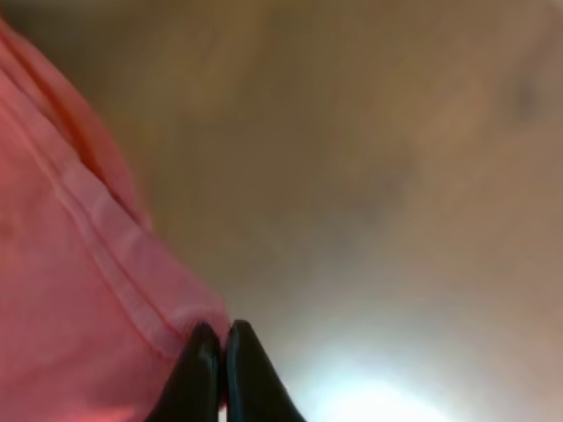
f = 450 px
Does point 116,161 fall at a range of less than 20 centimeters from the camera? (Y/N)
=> N.
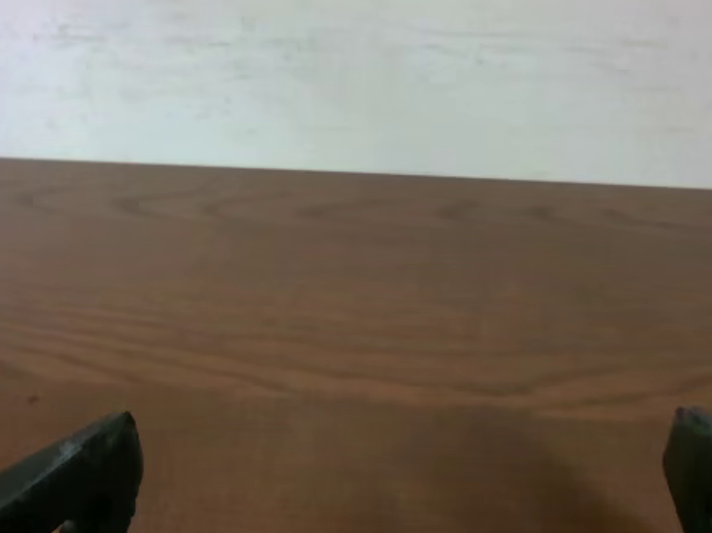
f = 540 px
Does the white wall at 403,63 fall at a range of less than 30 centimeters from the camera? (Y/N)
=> N.
